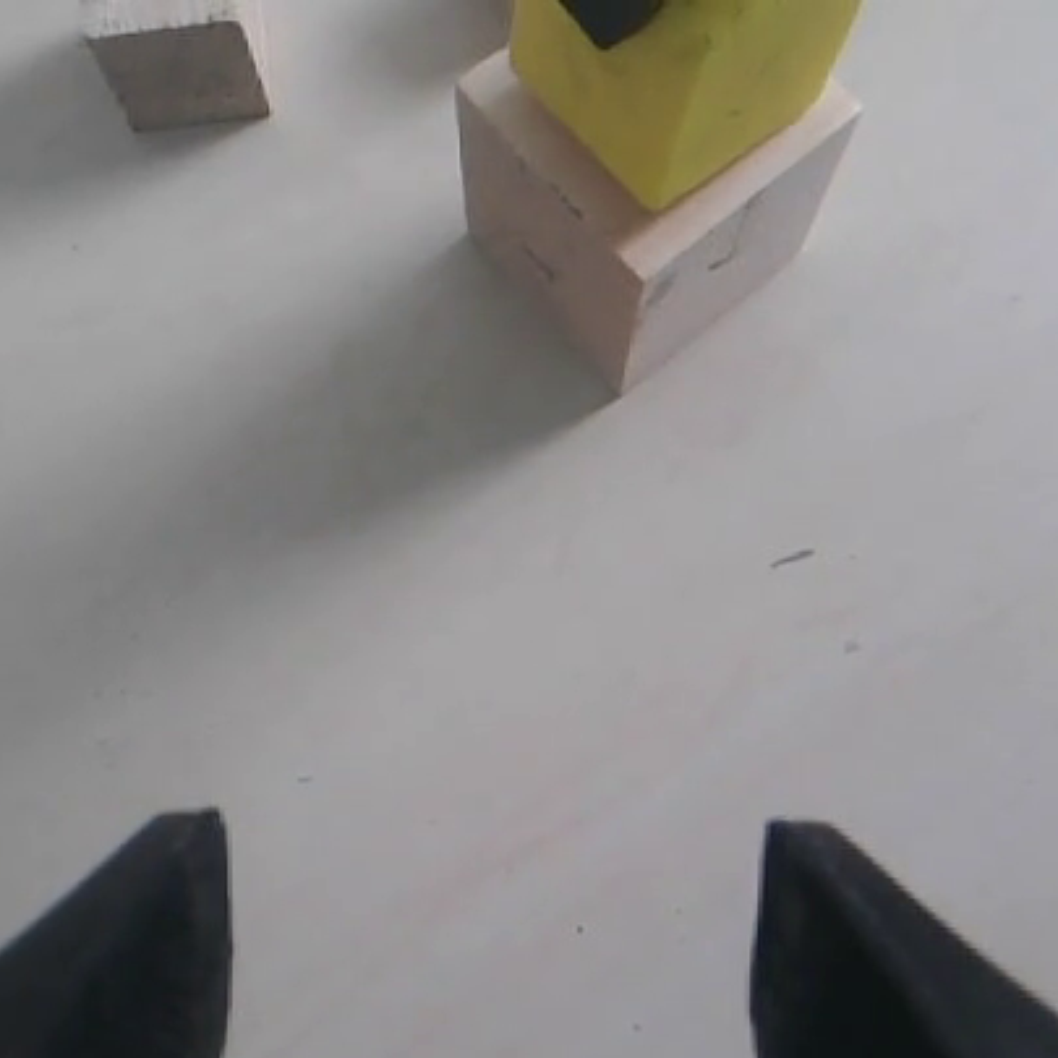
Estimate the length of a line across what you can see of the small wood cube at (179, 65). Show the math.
Real span ≈ 5.1 cm
Endpoints: (100, 65), (262, 65)
Span in pixels = 262 - 100 = 162 px
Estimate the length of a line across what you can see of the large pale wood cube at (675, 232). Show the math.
Real span ≈ 10.6 cm
Endpoints: (470, 213), (803, 244)
Span in pixels = √((803 - 470)² + (244 - 213)²) = 334 px
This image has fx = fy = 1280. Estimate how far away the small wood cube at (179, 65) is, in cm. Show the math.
Distance from the camera = focal length · real span / span in pixels = 1280 · 5.1 / 162 = 40.3 cm
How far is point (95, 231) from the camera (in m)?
0.438
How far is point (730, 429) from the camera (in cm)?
41.3
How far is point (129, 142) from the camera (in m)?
0.447
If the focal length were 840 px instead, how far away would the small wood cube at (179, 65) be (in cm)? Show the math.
Distance from the camera = focal length · real span / span in pixels = 840 · 5.1 / 162 = 26.4 cm
